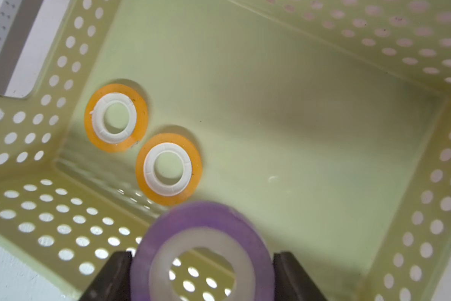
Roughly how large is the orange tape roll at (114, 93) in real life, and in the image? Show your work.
Actual size ≈ 5.6 cm
Opposite edges: (84, 117), (147, 117)
Apparent size = 147 − 84 = 63 px
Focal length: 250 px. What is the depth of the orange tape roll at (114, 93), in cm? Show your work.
Distance = focal length × actual size / apparent size = 250 × 5.6 / 63 = 22.2 cm
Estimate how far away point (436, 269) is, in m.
0.144
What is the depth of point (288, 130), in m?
0.211
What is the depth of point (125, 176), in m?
0.222
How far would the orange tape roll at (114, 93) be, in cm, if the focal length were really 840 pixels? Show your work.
Distance = focal length × actual size / apparent size = 840 × 5.6 / 63 = 74.7 cm
